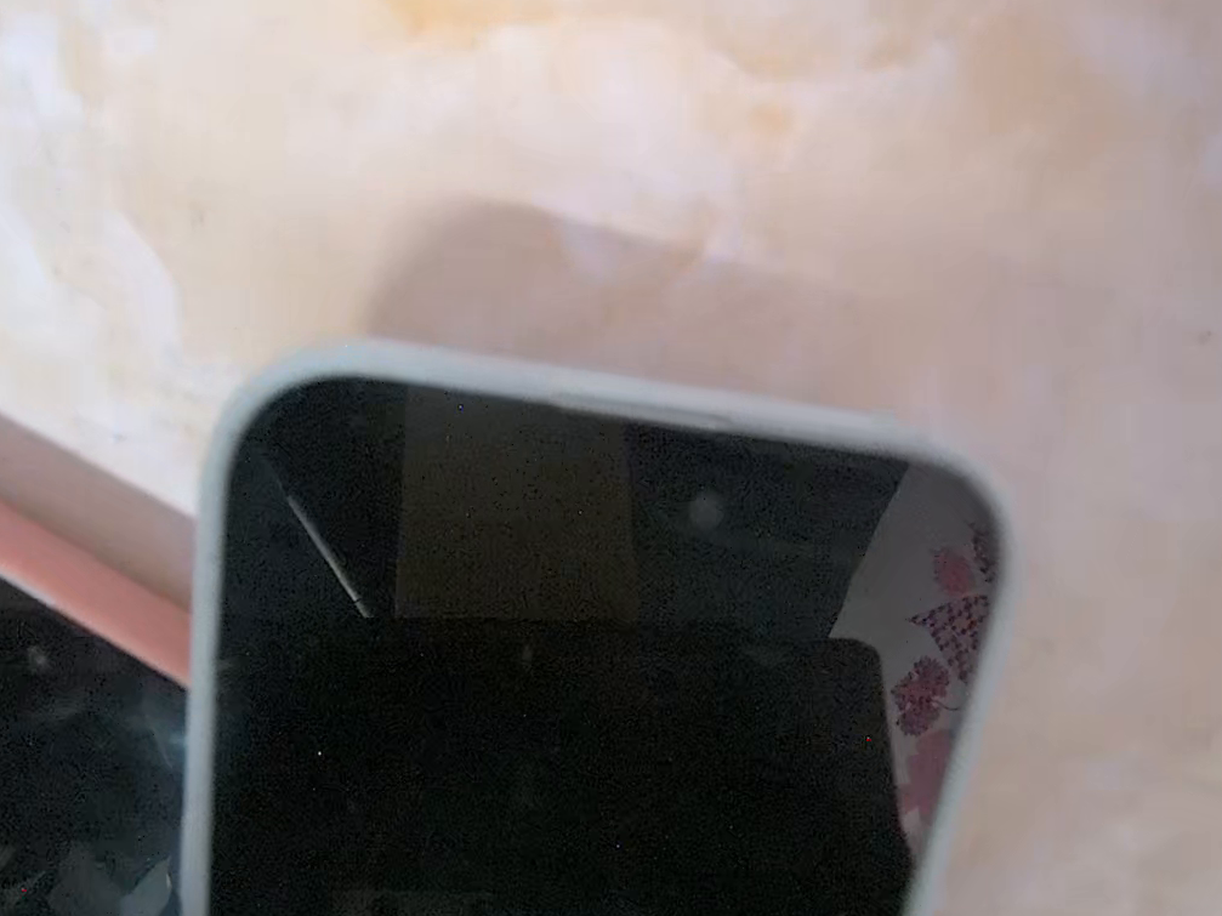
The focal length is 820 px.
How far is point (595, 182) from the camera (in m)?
0.08
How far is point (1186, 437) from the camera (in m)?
0.08
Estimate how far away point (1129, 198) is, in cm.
7.6
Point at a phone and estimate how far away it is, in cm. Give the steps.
Position in the image: (597, 626)
Edges: (184, 823), (943, 862)
Size in the image = sqrt((943 - 184)^2 + (862 - 823)^2) = 760 px
Actual size: about 7.4 cm
Depth = focal length * actual size / size in the image = 820 * 7.4 / 760 = 8.0 cm
